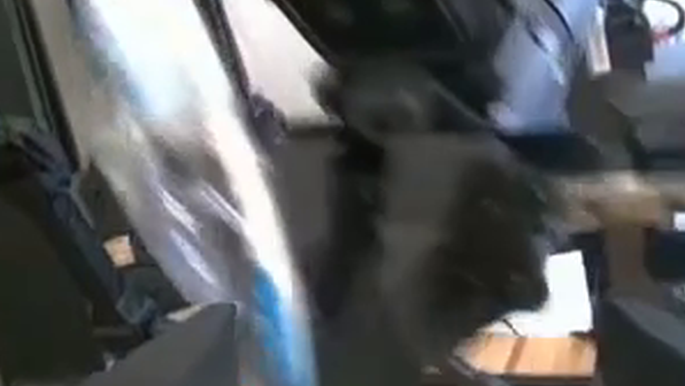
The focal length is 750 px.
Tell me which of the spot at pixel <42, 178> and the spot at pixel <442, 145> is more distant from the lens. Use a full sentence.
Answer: Between the spot at pixel <42, 178> and the spot at pixel <442, 145>, the one lying at greater depth is the spot at pixel <42, 178>.
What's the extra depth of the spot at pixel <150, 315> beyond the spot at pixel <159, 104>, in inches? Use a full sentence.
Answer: The additional distance from the camera to the spot at pixel <150, 315>, beyond the spot at pixel <159, 104>, is 32.2 inches.
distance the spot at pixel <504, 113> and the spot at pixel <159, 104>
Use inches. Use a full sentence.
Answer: In the real scene, the spot at pixel <504, 113> and the spot at pixel <159, 104> are separated by 3.9 inches, point to point.
